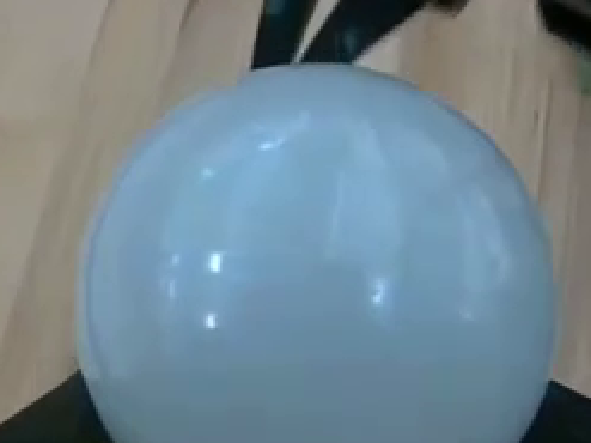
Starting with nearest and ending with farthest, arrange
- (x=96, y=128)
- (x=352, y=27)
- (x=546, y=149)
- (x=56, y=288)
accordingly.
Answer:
(x=352, y=27) → (x=56, y=288) → (x=96, y=128) → (x=546, y=149)

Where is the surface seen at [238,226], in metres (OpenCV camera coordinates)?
(-0.006, 0.001, 0.082)

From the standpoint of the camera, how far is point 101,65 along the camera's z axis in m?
0.459

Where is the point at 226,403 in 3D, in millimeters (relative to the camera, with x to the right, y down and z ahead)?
(-7, 19, 81)

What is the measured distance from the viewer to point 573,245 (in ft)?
1.591

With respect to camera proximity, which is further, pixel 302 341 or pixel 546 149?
pixel 546 149

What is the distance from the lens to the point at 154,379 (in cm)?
8.2

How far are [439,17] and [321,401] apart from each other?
471 mm

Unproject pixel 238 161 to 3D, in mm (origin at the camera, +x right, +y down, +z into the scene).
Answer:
(-7, -6, 86)

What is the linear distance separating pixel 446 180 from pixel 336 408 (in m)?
0.028

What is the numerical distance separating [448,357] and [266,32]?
156 millimetres

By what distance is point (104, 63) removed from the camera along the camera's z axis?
46.0 centimetres

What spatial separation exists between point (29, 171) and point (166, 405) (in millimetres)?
377

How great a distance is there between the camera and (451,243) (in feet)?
0.275

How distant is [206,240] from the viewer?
82 mm

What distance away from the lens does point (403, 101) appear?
0.092 metres

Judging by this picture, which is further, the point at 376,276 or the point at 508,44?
the point at 508,44

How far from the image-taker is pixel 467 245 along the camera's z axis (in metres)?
0.084

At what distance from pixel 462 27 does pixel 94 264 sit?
468 mm

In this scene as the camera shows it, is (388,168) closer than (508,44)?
Yes

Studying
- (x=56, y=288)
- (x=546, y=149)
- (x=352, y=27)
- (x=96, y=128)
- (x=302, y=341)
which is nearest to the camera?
(x=302, y=341)

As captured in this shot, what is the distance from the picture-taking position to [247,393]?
0.080m
